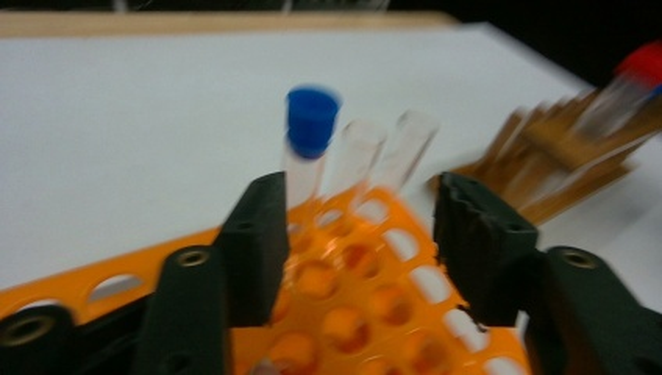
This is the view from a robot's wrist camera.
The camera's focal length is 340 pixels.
pixel (369, 222) vs the blue-capped tube seen at (308, 136) nearer camera ... The blue-capped tube seen at (308, 136)
more remote of the orange rack seen at (367, 311) and pixel (366, 55) ... Pixel (366, 55)
additional distance pixel (634, 178) beyond pixel (338, 188) ... 219 millimeters
pixel (319, 252) vs pixel (203, 102) closest ... Pixel (319, 252)
pixel (367, 211) observed depth ... 168 millimeters
point-to-point distance the orange rack seen at (367, 311)–the blue-capped tube seen at (308, 136) ... 74 millimeters
